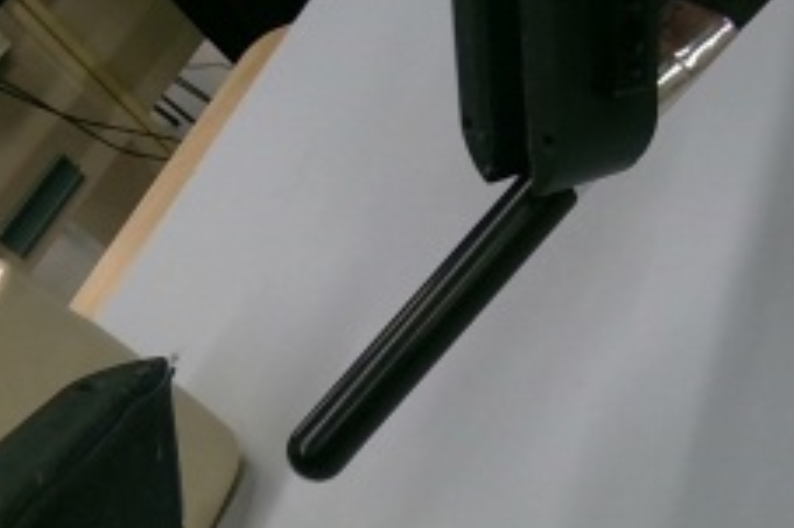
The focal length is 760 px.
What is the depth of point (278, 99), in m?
0.460
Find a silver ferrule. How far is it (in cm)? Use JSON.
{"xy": [697, 33], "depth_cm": 14.3}
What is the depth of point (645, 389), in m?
0.203
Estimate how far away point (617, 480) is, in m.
0.192
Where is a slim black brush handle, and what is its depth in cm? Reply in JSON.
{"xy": [522, 218], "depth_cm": 14.2}
